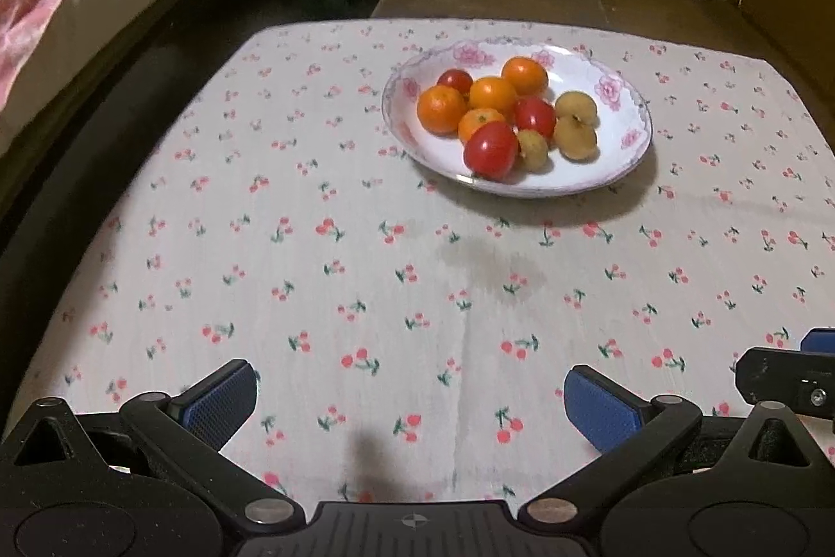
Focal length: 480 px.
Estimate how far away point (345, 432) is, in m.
0.213
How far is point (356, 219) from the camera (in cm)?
29.2
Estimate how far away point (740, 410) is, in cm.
19.9
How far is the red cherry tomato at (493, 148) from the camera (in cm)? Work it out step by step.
Real size ≈ 3.0 cm
Edge pixels: (469, 139), (515, 158)
Size in the image = √((515 - 469)² + (158 - 139)²) = 50 px
Distance from the camera = focal length × real size / size in the image = 480 × 3.0 / 50 = 28.8 cm
